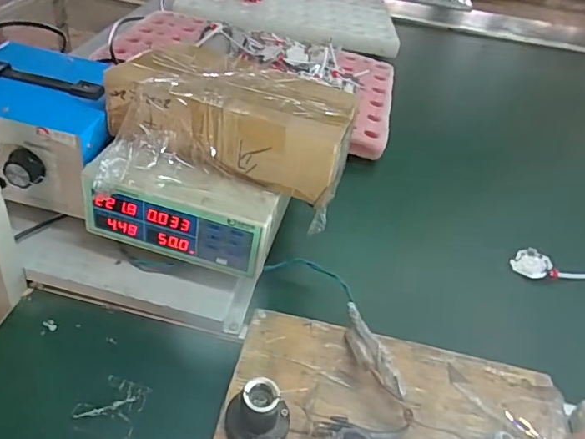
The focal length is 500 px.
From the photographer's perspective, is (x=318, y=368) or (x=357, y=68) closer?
(x=318, y=368)

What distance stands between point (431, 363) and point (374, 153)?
16.62 inches

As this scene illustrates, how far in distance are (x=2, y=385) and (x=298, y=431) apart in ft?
0.929

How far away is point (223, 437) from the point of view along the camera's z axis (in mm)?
446

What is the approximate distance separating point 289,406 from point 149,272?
0.218 m

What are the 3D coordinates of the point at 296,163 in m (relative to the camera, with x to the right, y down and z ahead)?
(0.004, -0.059, 0.528)

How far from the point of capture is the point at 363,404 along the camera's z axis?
485 millimetres

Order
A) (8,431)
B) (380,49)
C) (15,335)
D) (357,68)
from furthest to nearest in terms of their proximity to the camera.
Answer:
(380,49)
(357,68)
(15,335)
(8,431)

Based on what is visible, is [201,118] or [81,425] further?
[201,118]

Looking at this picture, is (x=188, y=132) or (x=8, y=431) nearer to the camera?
(x=8, y=431)

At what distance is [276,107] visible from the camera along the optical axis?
54.9 centimetres

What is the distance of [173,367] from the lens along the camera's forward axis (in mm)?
509

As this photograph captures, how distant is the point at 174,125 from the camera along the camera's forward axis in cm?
55.0

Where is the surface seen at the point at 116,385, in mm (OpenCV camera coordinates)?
(-174, 163, 484)

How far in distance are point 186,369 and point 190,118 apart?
269 millimetres

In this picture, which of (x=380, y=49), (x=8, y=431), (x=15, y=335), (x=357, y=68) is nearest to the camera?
(x=8, y=431)

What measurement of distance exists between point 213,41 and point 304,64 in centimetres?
18.0

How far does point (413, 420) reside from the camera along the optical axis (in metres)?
0.471

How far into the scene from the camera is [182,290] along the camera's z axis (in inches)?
21.89

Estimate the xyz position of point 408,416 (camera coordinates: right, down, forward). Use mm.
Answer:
(107, 184, 472)

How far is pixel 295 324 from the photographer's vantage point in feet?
1.822

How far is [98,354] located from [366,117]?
2.008 feet

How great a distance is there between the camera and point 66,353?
1.642ft
